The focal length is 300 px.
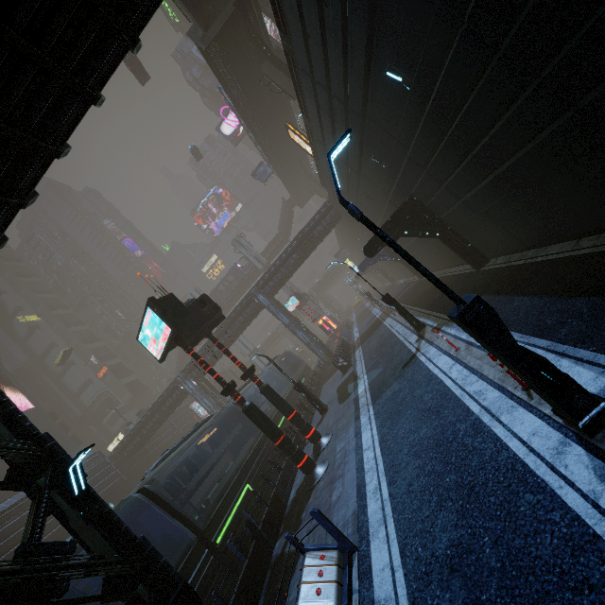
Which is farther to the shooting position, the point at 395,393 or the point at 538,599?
the point at 395,393

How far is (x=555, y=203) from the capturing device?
868cm

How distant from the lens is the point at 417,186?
13781 millimetres

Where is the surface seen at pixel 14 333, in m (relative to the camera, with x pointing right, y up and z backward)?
(-66.25, -7.07, -69.62)

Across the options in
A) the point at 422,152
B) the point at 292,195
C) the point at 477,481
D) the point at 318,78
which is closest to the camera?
the point at 477,481

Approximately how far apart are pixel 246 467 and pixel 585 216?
15838 mm

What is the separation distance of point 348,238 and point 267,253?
19.3 metres

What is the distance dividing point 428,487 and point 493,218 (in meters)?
10.2

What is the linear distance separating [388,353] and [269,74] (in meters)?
23.4

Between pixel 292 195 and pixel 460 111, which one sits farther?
pixel 292 195

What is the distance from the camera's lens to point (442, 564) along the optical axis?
4.71 m

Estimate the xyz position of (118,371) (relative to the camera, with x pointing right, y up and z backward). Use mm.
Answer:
(-43914, -16369, -72250)

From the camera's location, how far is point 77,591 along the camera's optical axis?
7.53 metres

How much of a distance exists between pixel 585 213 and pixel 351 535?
1030 centimetres

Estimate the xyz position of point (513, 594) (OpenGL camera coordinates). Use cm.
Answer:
(256, -353, -367)

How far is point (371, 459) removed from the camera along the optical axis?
9227 mm

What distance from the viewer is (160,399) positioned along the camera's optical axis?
118ft

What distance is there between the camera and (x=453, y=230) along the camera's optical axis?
14.6 metres

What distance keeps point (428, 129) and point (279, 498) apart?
1459 centimetres

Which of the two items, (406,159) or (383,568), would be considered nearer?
(383,568)

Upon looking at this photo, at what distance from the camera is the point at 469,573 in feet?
14.0

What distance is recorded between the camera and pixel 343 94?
11.8 meters

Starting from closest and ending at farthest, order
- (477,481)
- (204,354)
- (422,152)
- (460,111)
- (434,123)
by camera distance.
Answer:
(477,481), (460,111), (434,123), (422,152), (204,354)
